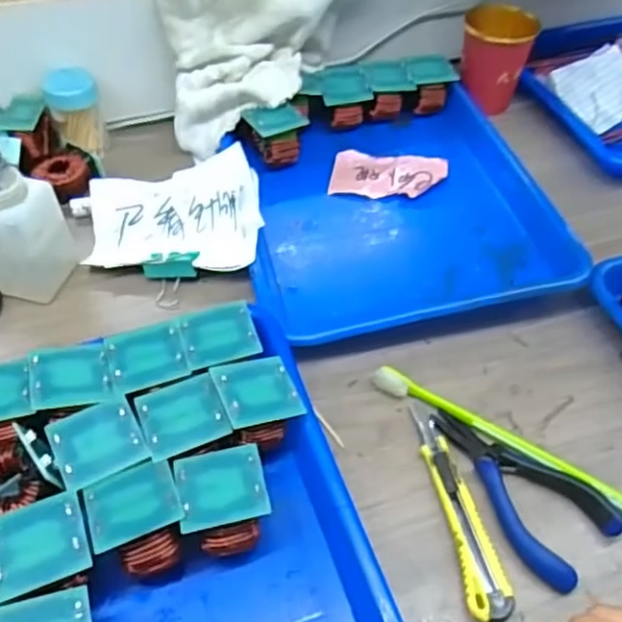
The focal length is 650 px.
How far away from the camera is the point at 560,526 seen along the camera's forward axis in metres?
0.384

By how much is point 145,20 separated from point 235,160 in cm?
16.7

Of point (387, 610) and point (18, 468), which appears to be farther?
point (18, 468)

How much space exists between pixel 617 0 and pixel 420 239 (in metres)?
0.600

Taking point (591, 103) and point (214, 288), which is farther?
point (591, 103)

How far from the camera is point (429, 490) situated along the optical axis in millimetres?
397

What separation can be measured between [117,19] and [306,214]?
245 millimetres

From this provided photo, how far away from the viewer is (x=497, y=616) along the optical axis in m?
0.340

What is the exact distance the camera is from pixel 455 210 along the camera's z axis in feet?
1.860

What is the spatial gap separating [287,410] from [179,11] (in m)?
0.394

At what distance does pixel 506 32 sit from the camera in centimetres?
66.0

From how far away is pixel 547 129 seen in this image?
69.4cm

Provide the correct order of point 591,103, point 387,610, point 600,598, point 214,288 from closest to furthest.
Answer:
point 387,610 → point 600,598 → point 214,288 → point 591,103

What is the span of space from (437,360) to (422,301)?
0.184 ft

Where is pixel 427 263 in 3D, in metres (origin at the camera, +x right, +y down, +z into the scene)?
(0.095, -0.039, 0.531)

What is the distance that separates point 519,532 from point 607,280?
0.216 metres

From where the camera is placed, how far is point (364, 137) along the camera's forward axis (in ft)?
2.130

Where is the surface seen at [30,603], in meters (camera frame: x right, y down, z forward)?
(-0.134, 0.139, 0.307)

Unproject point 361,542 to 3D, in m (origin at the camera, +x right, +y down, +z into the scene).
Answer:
(0.027, 0.125, 0.345)

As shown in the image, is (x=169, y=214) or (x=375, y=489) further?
(x=169, y=214)

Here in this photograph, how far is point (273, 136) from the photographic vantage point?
58.0 centimetres

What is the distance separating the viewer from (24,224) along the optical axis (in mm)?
463

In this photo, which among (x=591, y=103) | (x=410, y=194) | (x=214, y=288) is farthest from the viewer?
(x=591, y=103)
